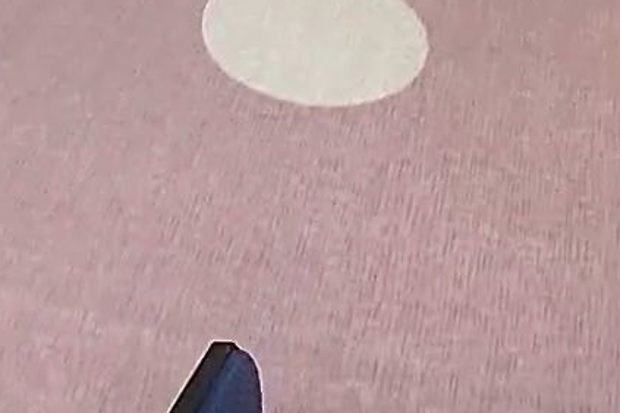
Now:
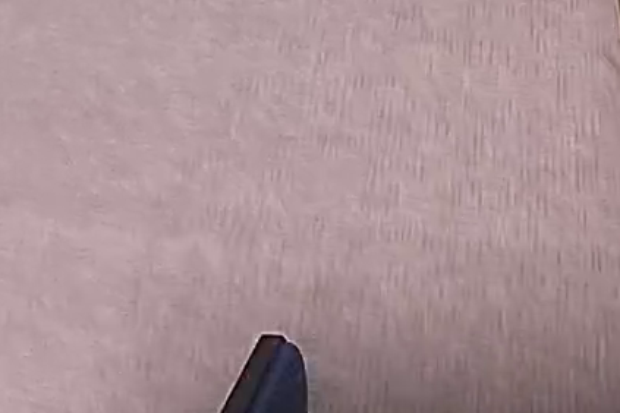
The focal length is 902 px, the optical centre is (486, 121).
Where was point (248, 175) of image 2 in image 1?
[393, 335]
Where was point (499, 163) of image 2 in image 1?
[594, 345]
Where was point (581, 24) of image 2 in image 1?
out of view
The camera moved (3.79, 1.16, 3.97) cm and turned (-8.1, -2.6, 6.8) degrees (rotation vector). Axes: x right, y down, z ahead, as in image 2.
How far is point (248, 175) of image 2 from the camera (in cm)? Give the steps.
Match in image 1: (393, 335)
Lens distortion: too large to triangulate
Depth: about 16.9 cm
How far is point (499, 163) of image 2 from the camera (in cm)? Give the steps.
Match in image 1: (594, 345)
Lens distortion: small
Without the rotation = (594, 345) rotated by (8.1, 2.6, -6.8) degrees = (651, 198)
Parallax in x = 651 - 499 = 152 px
Pixels from centre = 651 - 486 = 165 px
Depth = (focal length * move right - pixels from centre * move ahead) / parallax = (902 * 3.79 - 165 * 3.97) / 152 = (3418.58 - 655.05) / 152 = 2763.53 / 152 = 18.2 cm
